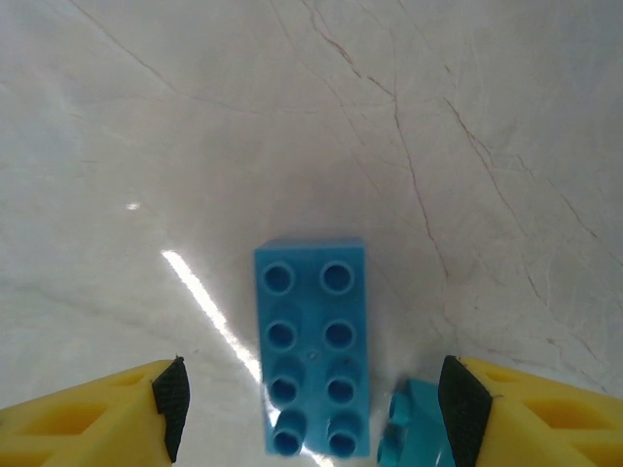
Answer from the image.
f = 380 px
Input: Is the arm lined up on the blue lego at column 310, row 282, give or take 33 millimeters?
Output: Yes.
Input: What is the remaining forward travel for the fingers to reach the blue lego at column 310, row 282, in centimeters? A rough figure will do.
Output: Approximately 2 centimeters.
